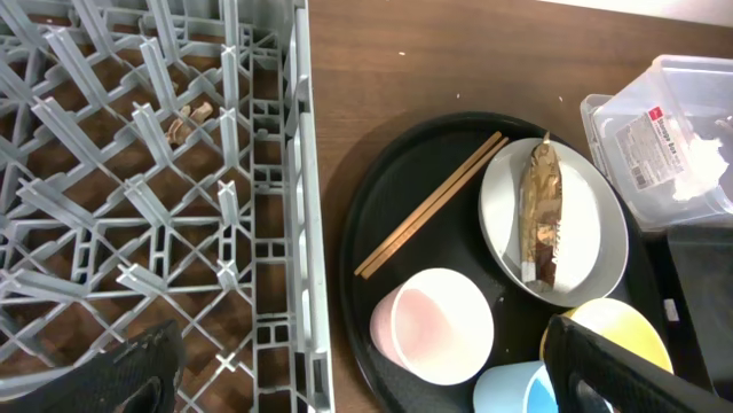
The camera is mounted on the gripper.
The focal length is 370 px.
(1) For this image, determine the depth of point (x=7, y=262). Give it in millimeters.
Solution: 252
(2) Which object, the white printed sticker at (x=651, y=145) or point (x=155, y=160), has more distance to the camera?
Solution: white printed sticker at (x=651, y=145)
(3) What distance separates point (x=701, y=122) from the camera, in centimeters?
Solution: 57
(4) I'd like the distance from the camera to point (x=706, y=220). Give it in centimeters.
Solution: 42
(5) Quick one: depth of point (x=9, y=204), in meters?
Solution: 0.26
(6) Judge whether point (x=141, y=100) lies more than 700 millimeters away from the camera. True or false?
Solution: false
